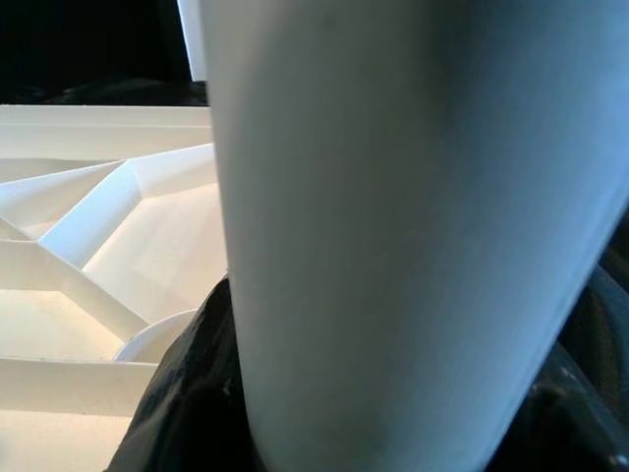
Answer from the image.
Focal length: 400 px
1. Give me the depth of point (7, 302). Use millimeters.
Approximately 179 mm.
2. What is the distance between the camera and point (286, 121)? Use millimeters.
Approximately 47 mm.
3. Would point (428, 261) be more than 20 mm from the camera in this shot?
Yes.
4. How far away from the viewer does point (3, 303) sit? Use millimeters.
178 mm or so.
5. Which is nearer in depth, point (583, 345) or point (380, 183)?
Point (380, 183) is closest.
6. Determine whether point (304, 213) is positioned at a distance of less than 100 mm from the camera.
Yes.
